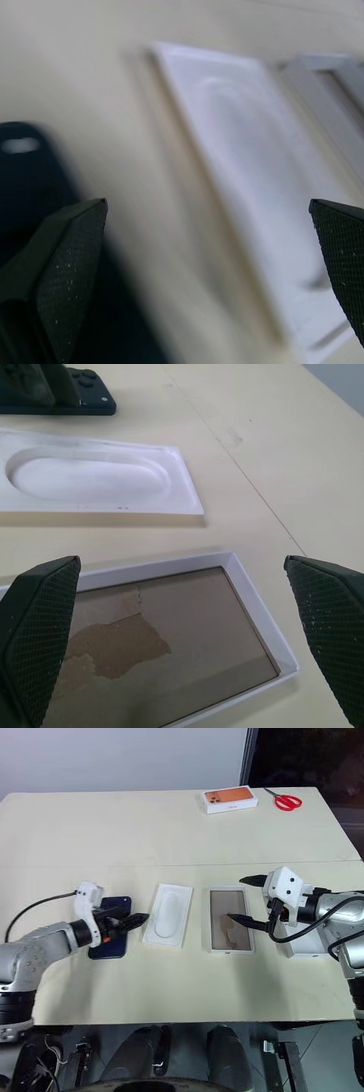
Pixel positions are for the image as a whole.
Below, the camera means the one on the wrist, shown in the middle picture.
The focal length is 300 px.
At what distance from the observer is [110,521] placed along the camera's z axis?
0.24 m

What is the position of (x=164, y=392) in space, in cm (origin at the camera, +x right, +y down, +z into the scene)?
(-2.5, -21.4, 41.3)

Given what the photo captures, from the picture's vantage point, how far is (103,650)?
175 millimetres

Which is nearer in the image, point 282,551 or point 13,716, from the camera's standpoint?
point 13,716

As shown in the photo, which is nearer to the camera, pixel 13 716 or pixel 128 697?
pixel 13 716

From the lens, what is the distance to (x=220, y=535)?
0.27 metres

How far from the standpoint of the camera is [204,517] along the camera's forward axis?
0.28m

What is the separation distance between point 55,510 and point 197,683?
154 mm

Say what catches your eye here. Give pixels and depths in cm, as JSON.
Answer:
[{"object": "box", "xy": [251, 592], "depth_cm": 23.3}, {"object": "insert", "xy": [81, 477], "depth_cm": 25.7}]

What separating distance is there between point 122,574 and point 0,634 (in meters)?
0.15

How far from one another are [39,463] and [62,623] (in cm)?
21.6

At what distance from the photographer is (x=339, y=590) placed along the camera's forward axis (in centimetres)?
7.7

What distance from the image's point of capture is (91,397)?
1.031ft

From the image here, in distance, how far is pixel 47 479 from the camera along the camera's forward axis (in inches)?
9.54

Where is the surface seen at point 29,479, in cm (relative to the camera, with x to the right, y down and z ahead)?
(-12.6, -5.5, 23.6)

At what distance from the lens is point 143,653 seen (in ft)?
0.60

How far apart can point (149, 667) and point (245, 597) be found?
0.10 metres
